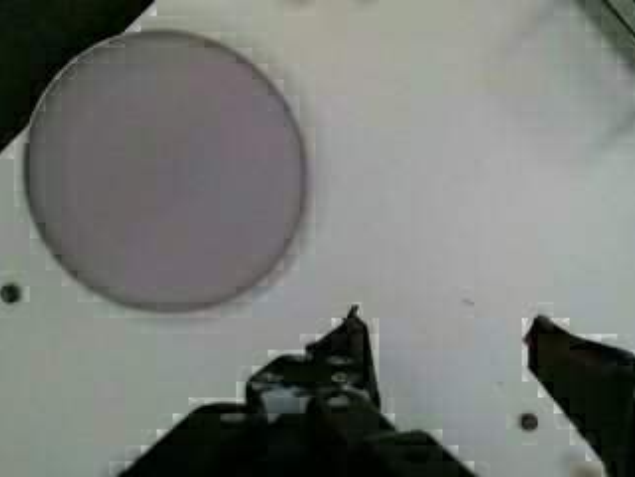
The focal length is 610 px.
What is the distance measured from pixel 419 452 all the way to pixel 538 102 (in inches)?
19.80

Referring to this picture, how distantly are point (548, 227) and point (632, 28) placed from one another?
0.187 meters

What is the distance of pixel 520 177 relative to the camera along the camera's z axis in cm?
53.0

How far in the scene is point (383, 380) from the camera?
1.732 feet

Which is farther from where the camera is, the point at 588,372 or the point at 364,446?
the point at 588,372

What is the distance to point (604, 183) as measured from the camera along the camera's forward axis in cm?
53.0

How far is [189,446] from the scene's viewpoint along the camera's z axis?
0.318 ft

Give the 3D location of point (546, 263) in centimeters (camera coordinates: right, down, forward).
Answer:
(19.9, 2.2, 52.8)

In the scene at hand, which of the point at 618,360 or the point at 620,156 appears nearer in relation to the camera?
the point at 618,360

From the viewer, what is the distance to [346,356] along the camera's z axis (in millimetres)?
134

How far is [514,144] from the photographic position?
53.1 cm

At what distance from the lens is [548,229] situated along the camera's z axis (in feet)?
1.736

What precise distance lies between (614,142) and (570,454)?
0.272m

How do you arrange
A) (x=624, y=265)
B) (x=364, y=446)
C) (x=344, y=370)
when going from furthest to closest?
(x=624, y=265), (x=344, y=370), (x=364, y=446)

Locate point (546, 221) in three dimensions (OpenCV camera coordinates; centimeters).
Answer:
(19.9, -1.5, 52.9)

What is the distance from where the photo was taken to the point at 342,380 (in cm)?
12.2

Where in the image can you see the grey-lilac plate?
(165, 169)
